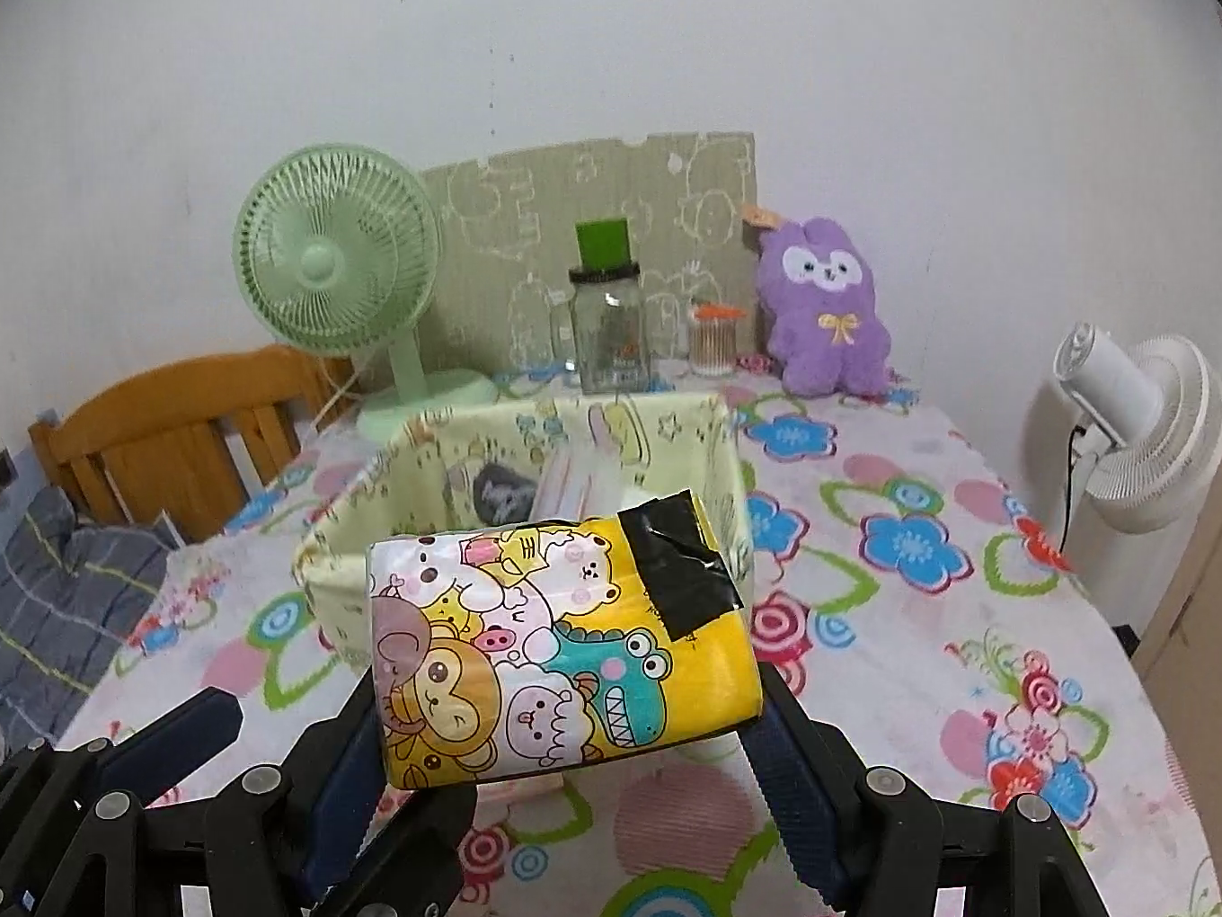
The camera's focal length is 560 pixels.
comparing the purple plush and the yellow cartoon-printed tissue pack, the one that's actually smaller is the yellow cartoon-printed tissue pack.
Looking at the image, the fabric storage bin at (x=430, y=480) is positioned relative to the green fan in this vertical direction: down.
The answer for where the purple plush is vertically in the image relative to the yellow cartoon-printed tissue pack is up.
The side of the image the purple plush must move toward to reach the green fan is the left.
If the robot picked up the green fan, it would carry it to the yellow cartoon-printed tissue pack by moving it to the right in the frame.
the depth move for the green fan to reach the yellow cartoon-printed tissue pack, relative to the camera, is closer
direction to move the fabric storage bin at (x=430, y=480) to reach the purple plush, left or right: right
